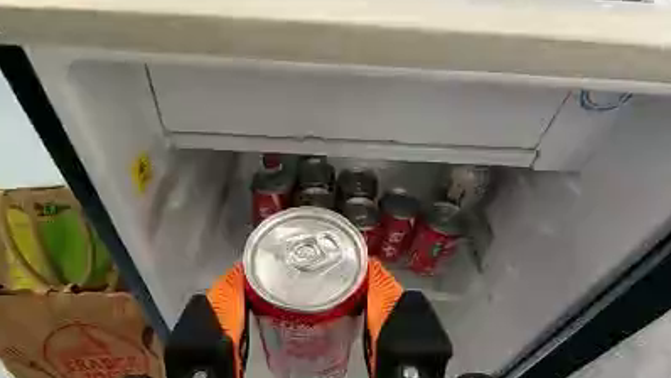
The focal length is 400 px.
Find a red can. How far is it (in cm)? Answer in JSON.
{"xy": [400, 206], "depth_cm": 51.3}
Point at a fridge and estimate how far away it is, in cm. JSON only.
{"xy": [408, 26], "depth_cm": 19.6}
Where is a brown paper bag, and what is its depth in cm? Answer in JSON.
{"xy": [68, 345], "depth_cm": 67.4}
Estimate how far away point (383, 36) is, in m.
0.199
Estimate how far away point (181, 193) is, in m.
0.432
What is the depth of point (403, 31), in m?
0.197
